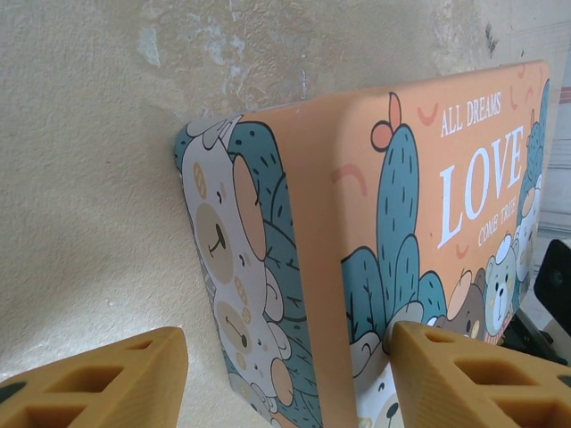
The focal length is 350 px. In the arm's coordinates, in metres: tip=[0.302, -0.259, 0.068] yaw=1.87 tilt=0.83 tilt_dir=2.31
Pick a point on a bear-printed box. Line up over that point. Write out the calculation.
Bear-printed box: pixel (353, 213)
Going straight down, the gripper lands at: (284, 338)
Error right in the picture ≈ -0.003 m
Error up in the picture ≈ 0.037 m
Picture right, in the arm's axes = (cos(yaw), sin(yaw)) = (cos(1.87), sin(1.87)) = (-0.295, 0.956)
Picture up, in the arm's axes = (-sin(yaw), cos(yaw)) = (-0.956, -0.295)
Move = error right × picture right + error up × picture up = -0.003 × (-0.295, 0.956) + 0.037 × (-0.956, -0.295) = (-0.034, -0.014) m
Goal = tip + move = (0.302, -0.259) + (-0.034, -0.014) = (0.268, -0.273) m
Distance to move = √((-0.034)² + (-0.014)²) = 0.037 m
Already lined up (within 0.02 m)? 0.037 ≥ 0.02, so no
